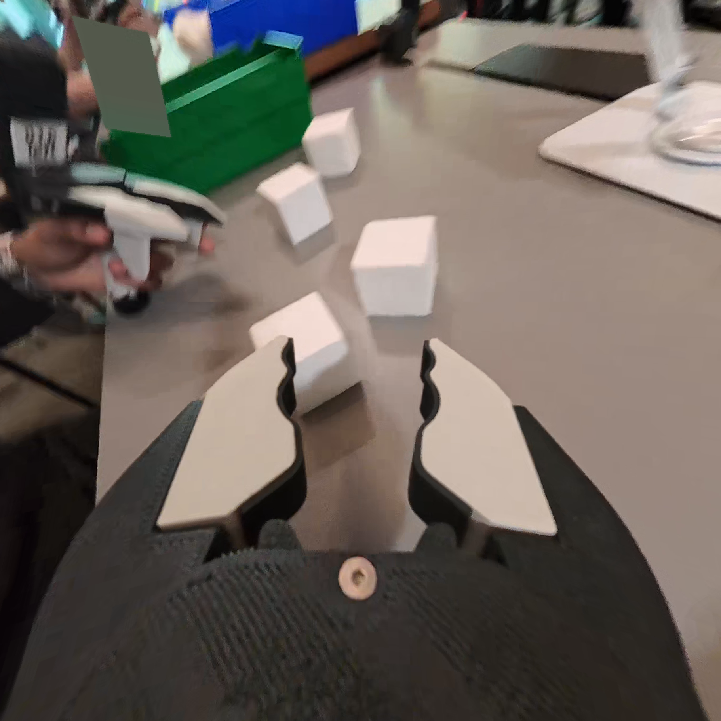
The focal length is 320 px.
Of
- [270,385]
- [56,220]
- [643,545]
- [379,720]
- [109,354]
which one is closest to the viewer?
[379,720]

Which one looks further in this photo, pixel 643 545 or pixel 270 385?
pixel 643 545

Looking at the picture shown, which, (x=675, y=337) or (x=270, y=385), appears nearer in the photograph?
(x=270, y=385)

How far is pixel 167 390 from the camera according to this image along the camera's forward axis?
26.2 centimetres

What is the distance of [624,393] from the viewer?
0.174 meters

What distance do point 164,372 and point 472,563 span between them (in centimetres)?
29.3

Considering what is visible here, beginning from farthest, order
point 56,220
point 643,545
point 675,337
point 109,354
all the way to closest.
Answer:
point 109,354 > point 56,220 > point 675,337 > point 643,545

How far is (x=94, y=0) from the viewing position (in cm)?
99.4

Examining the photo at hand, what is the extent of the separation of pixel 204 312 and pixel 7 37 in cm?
21.4

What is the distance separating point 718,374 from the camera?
0.551 ft

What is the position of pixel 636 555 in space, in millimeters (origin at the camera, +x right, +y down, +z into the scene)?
(50, 35, 59)

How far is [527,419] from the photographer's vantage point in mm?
88

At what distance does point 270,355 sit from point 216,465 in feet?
0.155

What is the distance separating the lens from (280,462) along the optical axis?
0.242ft

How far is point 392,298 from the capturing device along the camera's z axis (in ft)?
0.760

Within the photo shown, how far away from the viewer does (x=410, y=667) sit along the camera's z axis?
0.042m

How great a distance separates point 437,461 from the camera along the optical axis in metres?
0.075

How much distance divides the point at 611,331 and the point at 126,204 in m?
0.343

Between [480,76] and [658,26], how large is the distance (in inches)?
11.53

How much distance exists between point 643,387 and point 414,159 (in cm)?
33.5

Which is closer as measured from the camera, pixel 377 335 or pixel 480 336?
pixel 480 336

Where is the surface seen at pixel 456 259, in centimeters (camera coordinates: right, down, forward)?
(7.9, -8.5, 26.4)

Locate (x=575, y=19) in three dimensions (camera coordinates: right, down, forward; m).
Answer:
(1.027, -1.640, 1.514)
